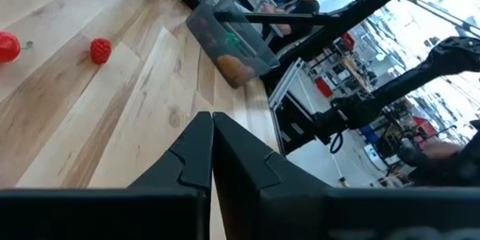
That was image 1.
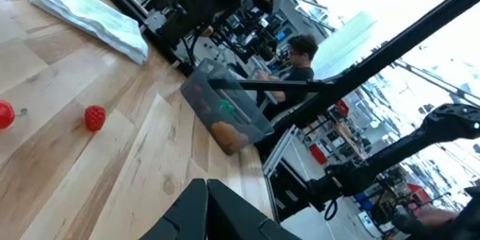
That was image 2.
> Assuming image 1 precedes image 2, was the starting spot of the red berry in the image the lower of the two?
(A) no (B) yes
A
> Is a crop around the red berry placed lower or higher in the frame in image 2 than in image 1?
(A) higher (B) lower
B
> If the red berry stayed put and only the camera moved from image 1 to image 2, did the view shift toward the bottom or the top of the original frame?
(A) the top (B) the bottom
A
